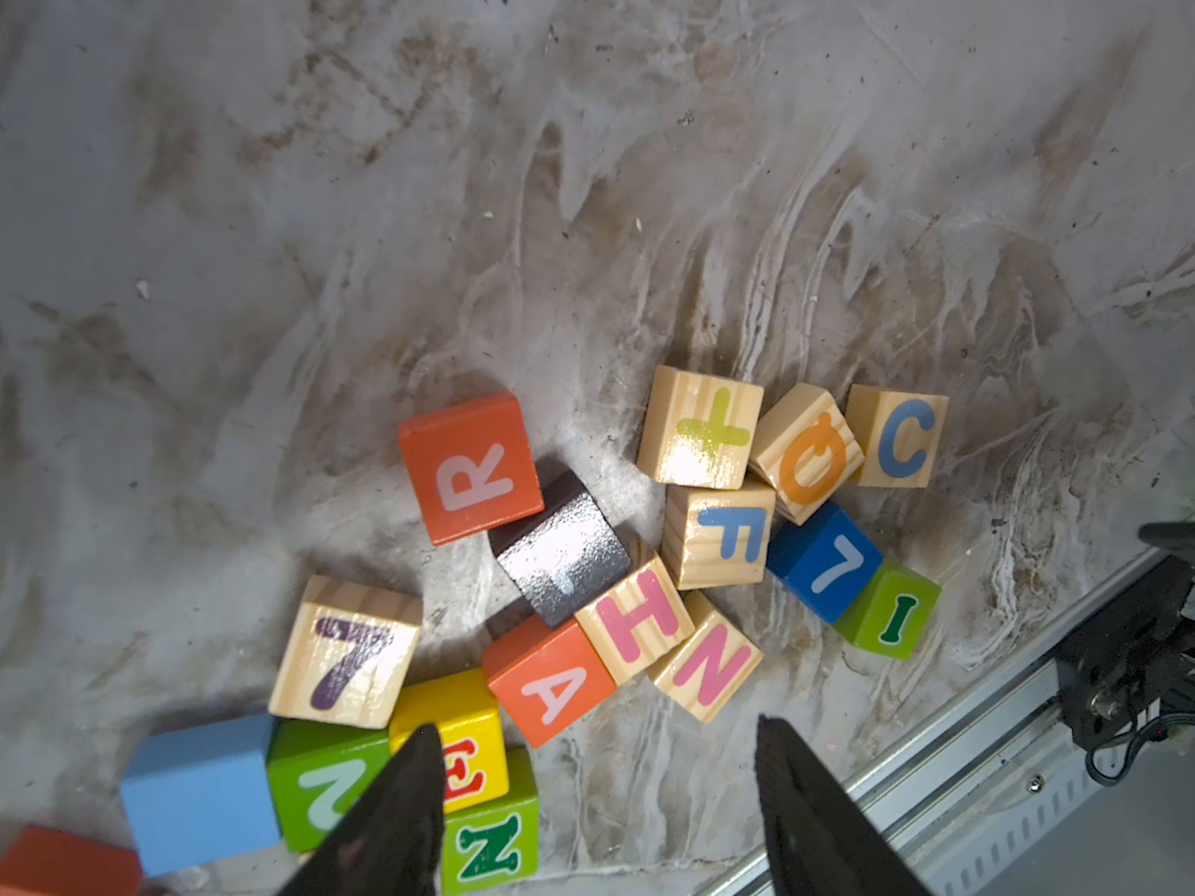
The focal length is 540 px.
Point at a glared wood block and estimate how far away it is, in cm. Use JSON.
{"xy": [353, 643], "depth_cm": 13.5}
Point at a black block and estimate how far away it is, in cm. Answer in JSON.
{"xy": [559, 551], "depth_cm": 14.7}
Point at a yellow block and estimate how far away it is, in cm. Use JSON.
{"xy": [453, 702], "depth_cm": 14.9}
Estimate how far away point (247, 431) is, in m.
0.129
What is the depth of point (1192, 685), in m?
0.289
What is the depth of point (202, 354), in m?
0.122
